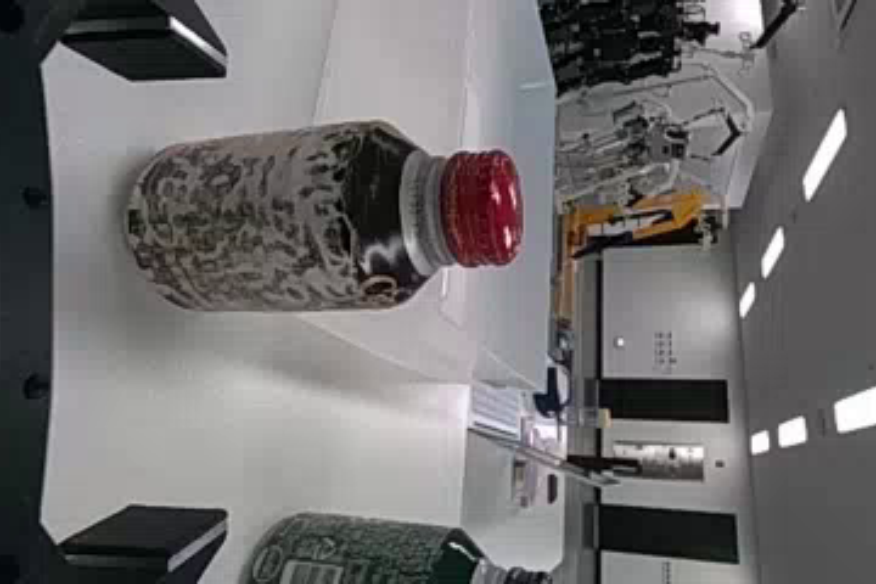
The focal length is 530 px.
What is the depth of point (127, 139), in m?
0.18
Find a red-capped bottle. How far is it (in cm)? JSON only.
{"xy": [310, 220], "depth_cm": 15.8}
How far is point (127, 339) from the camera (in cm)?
18.2
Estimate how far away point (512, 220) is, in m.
0.17
